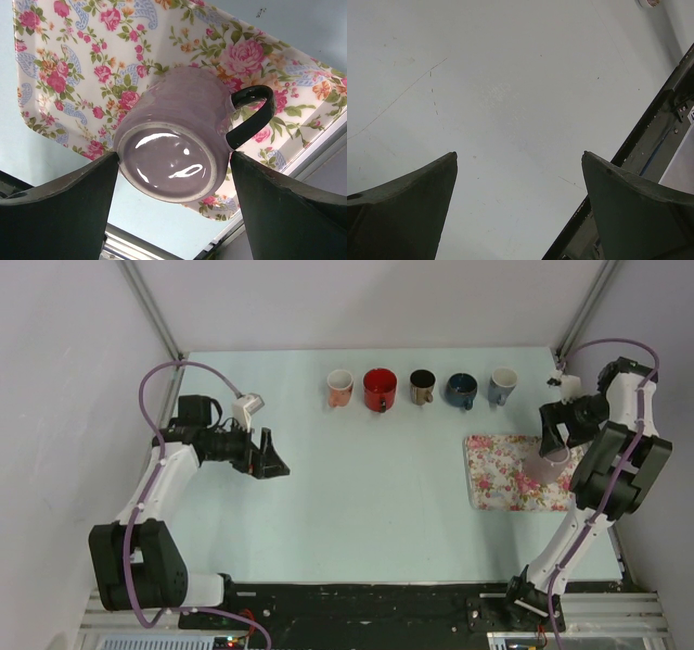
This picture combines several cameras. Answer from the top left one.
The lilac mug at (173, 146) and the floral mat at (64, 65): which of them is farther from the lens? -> The floral mat.
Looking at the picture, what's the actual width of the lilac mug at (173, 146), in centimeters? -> 7.4 cm.
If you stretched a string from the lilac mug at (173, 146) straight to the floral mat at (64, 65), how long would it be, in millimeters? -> 169 mm.
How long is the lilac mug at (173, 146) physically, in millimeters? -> 111 mm.
